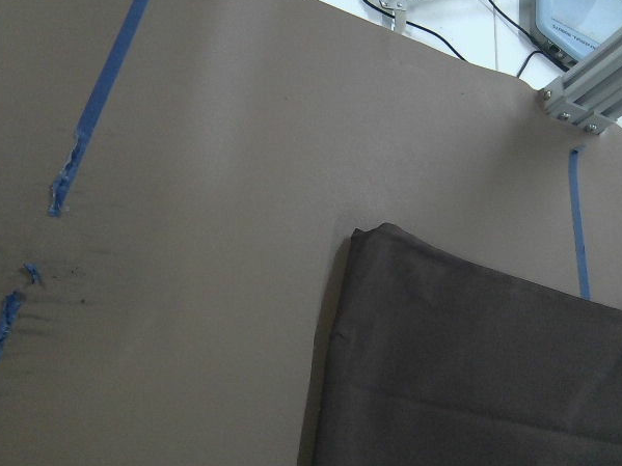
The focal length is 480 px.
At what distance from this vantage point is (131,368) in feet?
0.854

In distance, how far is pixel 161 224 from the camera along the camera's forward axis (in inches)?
11.68

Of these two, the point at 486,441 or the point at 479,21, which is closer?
the point at 486,441

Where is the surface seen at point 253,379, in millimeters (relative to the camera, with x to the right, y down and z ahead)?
(-33, 86, 281)

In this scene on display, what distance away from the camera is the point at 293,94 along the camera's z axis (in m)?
0.372

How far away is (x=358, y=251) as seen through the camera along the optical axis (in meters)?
0.336

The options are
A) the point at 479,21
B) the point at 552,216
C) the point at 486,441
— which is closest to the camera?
the point at 486,441

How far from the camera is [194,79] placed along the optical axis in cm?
34.6

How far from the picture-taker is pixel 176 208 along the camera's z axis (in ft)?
0.998

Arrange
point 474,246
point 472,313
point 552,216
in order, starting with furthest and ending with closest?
point 552,216 → point 474,246 → point 472,313

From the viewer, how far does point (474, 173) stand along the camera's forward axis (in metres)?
0.408

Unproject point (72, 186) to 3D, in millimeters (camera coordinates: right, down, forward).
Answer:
(-143, -28, 286)

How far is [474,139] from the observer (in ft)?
1.390

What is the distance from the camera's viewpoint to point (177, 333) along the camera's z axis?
276mm

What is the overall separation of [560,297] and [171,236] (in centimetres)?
30.4

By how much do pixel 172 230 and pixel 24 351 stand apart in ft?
0.336

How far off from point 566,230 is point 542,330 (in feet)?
0.335

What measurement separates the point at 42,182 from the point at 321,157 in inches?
7.29

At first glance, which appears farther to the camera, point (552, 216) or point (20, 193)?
point (552, 216)

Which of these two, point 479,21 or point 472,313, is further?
point 479,21

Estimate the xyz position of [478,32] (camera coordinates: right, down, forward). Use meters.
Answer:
(0.227, -0.273, 0.664)

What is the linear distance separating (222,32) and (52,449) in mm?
301

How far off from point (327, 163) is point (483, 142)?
0.156 metres
